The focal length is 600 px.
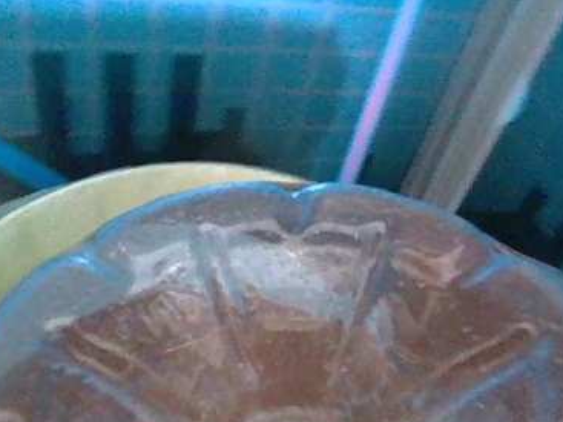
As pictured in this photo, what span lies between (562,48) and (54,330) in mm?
413

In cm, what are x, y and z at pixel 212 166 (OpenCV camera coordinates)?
(-3.6, -2.4, 31.8)

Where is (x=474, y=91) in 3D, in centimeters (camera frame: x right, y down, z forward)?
(14.7, -9.1, 44.5)

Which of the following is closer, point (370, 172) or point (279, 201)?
point (279, 201)

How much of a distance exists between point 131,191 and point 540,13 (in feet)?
0.958

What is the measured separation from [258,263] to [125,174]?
24.1cm

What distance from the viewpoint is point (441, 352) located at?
0.068m

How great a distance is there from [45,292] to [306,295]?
0.104 feet

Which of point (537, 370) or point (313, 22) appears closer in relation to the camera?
point (537, 370)

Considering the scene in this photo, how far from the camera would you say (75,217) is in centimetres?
30.0

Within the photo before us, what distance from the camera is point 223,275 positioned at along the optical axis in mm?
74

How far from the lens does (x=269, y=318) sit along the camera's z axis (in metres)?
0.071

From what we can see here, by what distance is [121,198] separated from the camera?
309 millimetres

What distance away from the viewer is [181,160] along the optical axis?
459mm

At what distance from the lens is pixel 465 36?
435 mm

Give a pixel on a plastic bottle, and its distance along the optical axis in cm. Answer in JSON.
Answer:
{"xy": [295, 324], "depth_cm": 7.0}

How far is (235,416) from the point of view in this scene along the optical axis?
0.212 ft

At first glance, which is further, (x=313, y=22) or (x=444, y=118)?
(x=444, y=118)
